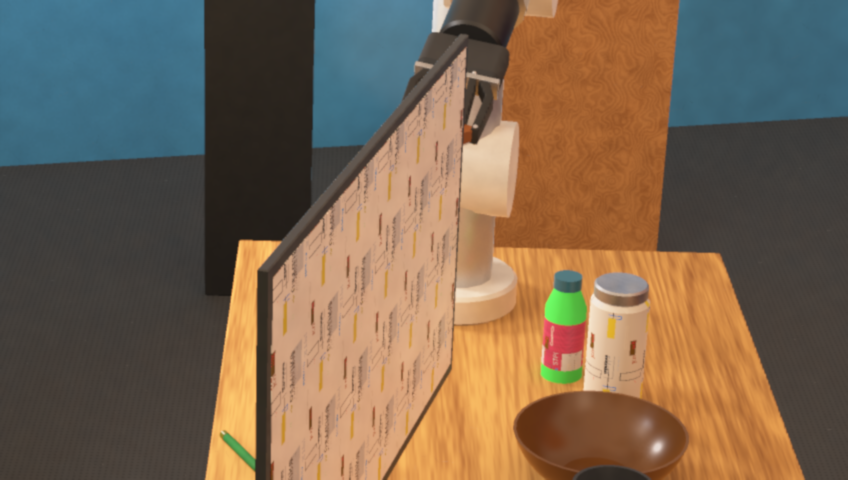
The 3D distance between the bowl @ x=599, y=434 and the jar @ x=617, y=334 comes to 0.10 meters.
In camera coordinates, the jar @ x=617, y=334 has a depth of 2.12 meters.
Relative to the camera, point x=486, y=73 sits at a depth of 2.10 meters.
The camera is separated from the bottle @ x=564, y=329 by 2.21 meters.
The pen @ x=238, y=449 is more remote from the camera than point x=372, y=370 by 0.35 meters.
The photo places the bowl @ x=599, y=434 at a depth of 2.10 meters.
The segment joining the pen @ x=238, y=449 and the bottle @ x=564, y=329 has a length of 0.38 meters.
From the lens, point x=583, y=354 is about 2.24 meters away.
